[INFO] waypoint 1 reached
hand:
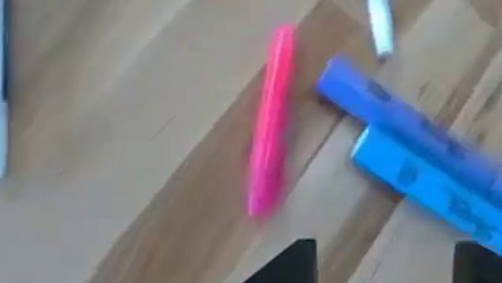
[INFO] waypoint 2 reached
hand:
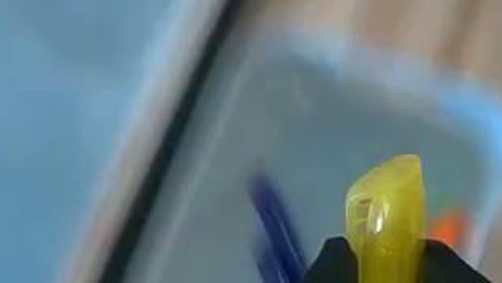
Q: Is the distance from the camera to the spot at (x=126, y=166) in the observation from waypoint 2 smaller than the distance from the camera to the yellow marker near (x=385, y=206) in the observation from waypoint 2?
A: no
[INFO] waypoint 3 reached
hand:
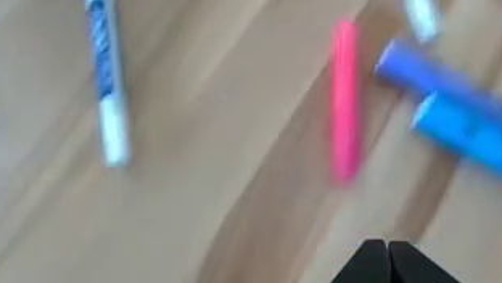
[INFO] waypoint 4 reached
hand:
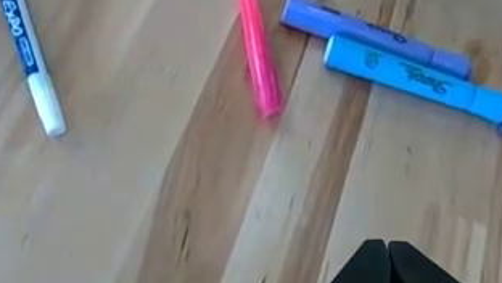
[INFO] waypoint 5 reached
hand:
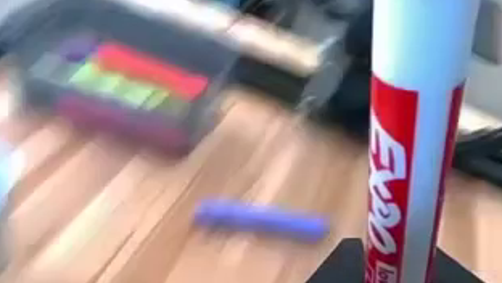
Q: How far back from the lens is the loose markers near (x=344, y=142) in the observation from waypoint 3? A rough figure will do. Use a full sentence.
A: Along the camera's viewing axis, the loose markers near (x=344, y=142) in the observation from waypoint 3 is 25 cm out.
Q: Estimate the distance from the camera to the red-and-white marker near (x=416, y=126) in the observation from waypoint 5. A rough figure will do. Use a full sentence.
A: The range from the camera to the red-and-white marker near (x=416, y=126) in the observation from waypoint 5 is 6 cm.
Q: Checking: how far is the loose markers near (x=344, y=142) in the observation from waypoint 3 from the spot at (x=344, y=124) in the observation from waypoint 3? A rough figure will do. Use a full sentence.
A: The Euclidean distance from the loose markers near (x=344, y=142) in the observation from waypoint 3 to the spot at (x=344, y=124) in the observation from waypoint 3 measures 1 cm.
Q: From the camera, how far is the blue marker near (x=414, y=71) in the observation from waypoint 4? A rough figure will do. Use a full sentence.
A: The distance between the lens and the blue marker near (x=414, y=71) in the observation from waypoint 4 is 30 cm.
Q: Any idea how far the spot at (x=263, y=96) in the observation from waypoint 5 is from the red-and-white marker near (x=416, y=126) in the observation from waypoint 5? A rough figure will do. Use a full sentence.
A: Going straight from the spot at (x=263, y=96) in the observation from waypoint 5 to the red-and-white marker near (x=416, y=126) in the observation from waypoint 5 covers 61 cm.
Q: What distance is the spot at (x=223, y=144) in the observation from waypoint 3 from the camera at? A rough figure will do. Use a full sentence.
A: The estimated depth of the spot at (x=223, y=144) in the observation from waypoint 3 from the camera is 25 cm.
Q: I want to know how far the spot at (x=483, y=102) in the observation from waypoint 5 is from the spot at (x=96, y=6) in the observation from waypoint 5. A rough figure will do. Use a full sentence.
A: From the spot at (x=483, y=102) in the observation from waypoint 5 to the spot at (x=96, y=6) in the observation from waypoint 5 it is 232 cm.
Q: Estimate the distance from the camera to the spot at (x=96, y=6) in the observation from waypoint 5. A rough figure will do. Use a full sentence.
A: The spot at (x=96, y=6) in the observation from waypoint 5 lies at roughly 67 cm from the camera.
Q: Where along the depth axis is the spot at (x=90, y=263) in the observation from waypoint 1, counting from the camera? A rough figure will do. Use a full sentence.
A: The camera depth at the spot at (x=90, y=263) in the observation from waypoint 1 is 22 cm.
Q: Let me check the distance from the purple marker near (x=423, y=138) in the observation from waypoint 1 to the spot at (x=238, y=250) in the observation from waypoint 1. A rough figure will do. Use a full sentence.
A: The direct distance between the purple marker near (x=423, y=138) in the observation from waypoint 1 and the spot at (x=238, y=250) in the observation from waypoint 1 works out to 10 cm.
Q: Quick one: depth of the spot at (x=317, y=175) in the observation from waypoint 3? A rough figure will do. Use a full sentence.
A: The distance between the lens and the spot at (x=317, y=175) in the observation from waypoint 3 is 25 cm.
